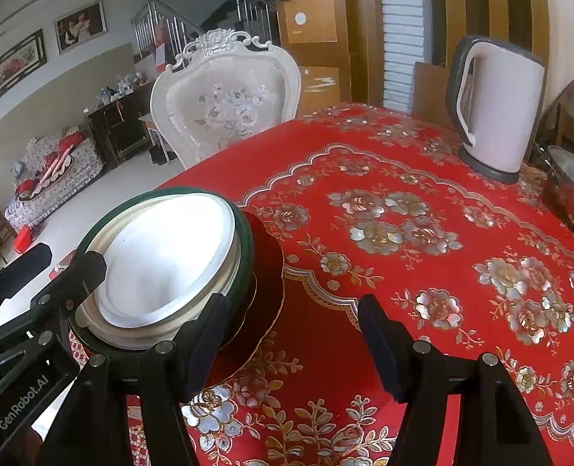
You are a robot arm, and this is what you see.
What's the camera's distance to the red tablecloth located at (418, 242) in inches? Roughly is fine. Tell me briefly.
I'd estimate 10 in.

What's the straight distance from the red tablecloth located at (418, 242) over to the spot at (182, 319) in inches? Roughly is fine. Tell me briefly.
Best guess: 9 in.

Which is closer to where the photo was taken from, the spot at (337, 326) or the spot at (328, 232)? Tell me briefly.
The spot at (337, 326).

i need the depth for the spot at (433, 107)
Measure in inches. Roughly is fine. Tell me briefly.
About 30 in from the camera.

